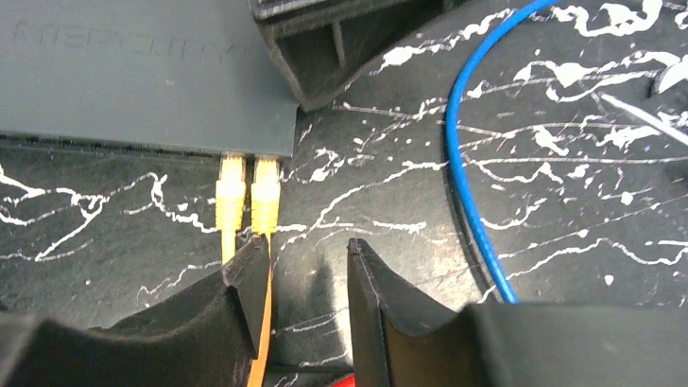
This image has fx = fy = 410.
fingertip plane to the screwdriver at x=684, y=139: 0.083 metres.
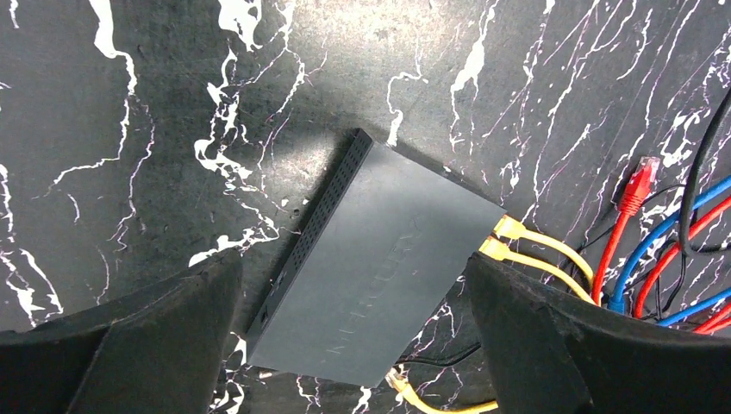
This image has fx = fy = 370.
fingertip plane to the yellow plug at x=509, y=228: 0.065 metres.
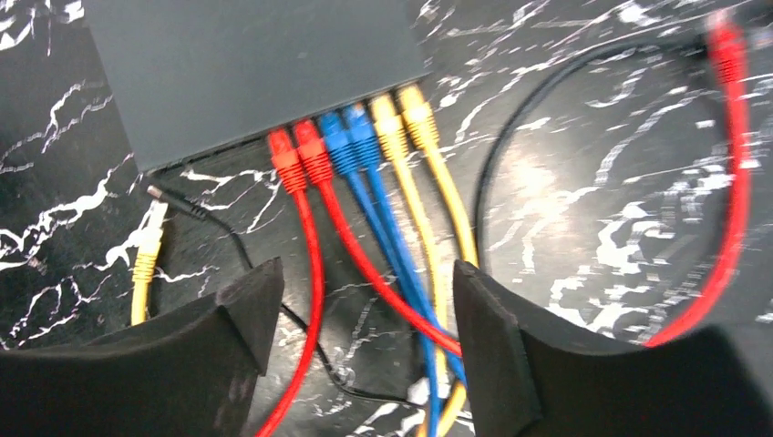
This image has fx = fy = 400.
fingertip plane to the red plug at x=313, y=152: 0.082 metres.
